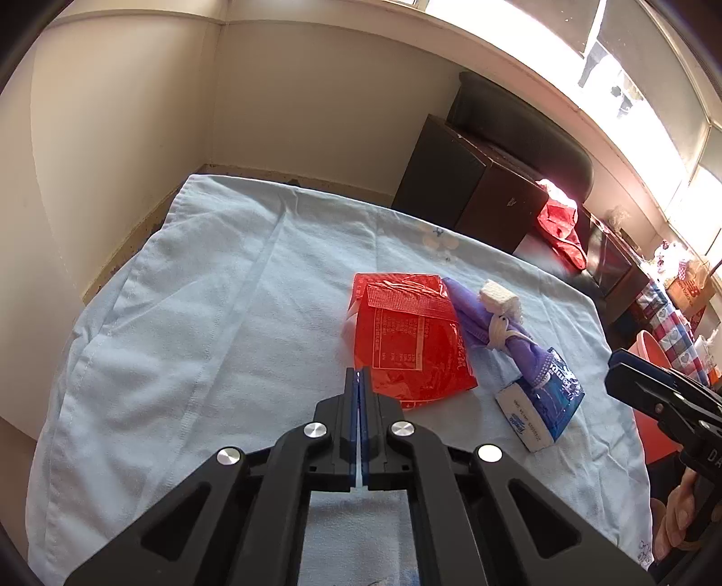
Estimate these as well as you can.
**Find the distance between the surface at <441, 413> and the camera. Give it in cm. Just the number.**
15.3

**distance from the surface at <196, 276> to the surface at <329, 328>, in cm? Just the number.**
9.7

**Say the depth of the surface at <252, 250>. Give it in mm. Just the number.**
196

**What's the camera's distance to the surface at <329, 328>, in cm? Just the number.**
17.2

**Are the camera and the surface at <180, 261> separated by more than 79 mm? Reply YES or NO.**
YES

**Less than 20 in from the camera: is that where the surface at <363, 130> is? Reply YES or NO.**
NO

